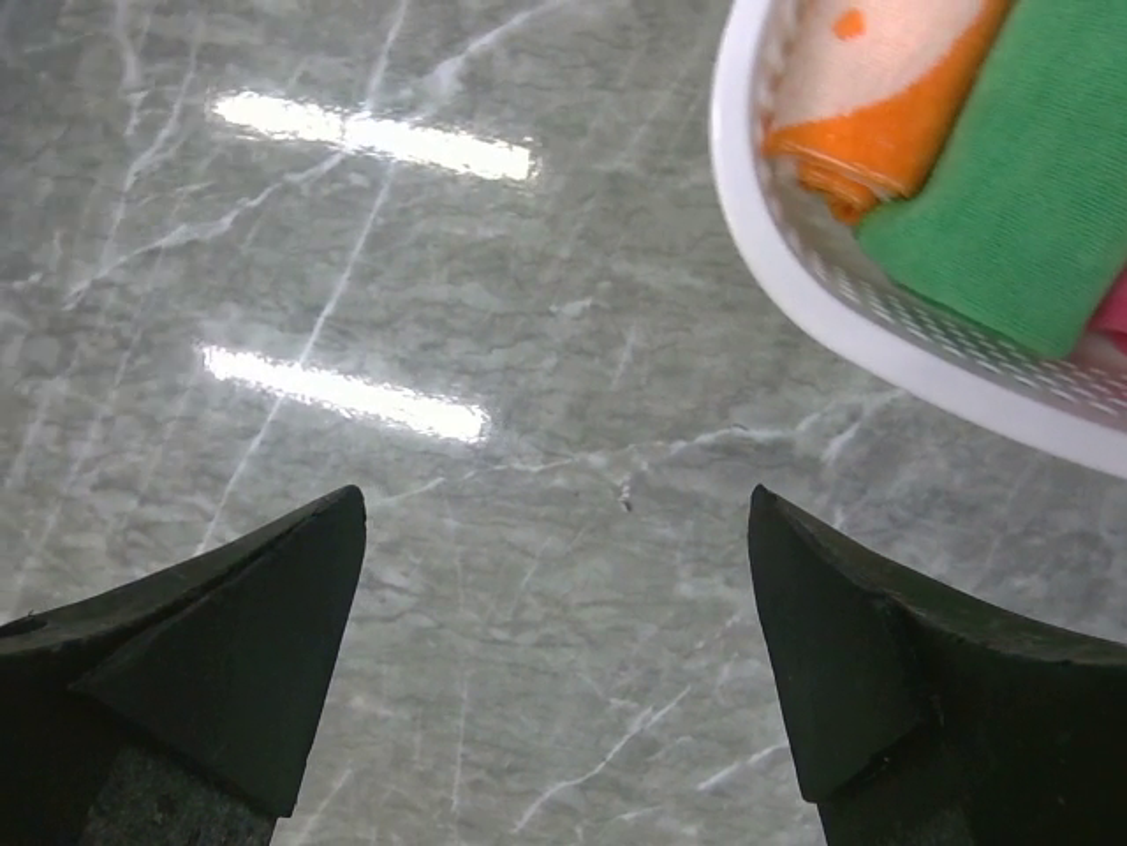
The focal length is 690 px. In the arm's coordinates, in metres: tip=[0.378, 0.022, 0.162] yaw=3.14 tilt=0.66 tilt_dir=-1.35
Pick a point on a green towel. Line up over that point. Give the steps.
Green towel: at (1011, 238)
Spot straight below the gripper: (629, 380)
Offset right in the picture ≈ 0.117 m
Offset up in the picture ≈ 0.057 m
Picture right, in the arm's axes = (cos(yaw), sin(yaw)) = (cos(3.14), sin(3.14)) = (-1.000, 0.002)
Picture up, in the arm's axes = (-sin(yaw), cos(yaw)) = (-0.002, -1.000)
Move = offset right * picture right + offset up * picture up = 0.117 * (-1.000, 0.002) + 0.057 * (-0.002, -1.000) = (-0.117, -0.057) m
Goal = tip + move = (0.378, 0.022) + (-0.117, -0.057) = (0.261, -0.035) m
Length of the move = sqrt((-0.117)^2 + (-0.057)^2) = 0.130 m
Already lined up (within 0.02 m)? 0.130 >= 0.02, so no
